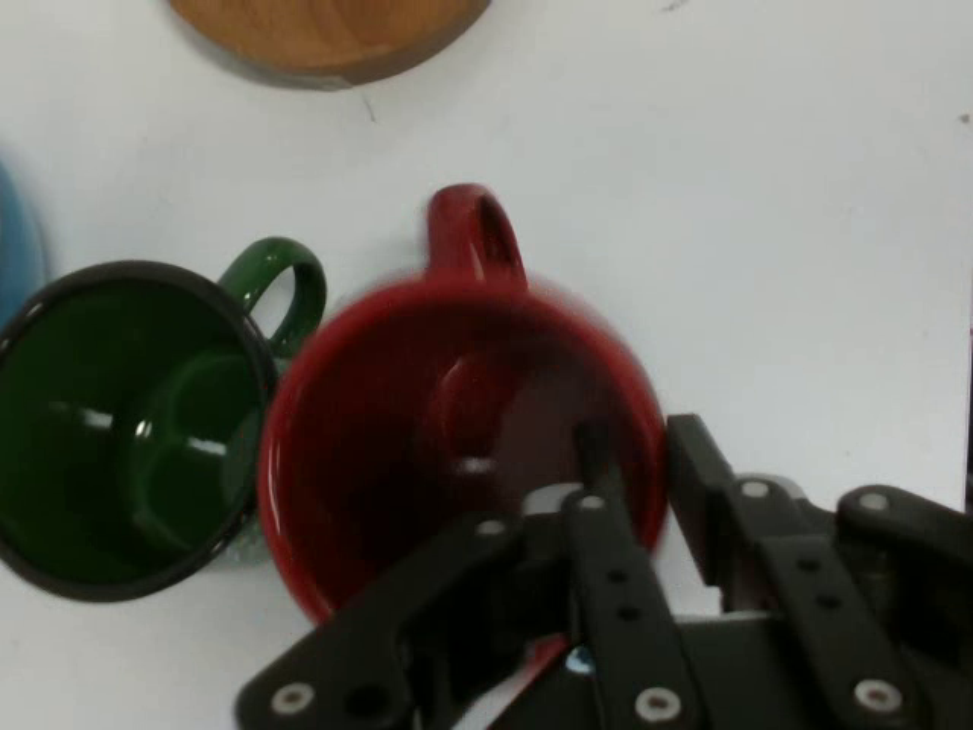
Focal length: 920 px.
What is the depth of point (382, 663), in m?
0.110
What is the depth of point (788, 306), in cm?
30.5
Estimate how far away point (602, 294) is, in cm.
31.2
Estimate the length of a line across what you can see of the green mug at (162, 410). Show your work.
Actual size: about 8.4 cm
Opposite edges: (162, 265), (162, 589)
Apparent size = 589 - 265 = 324 px
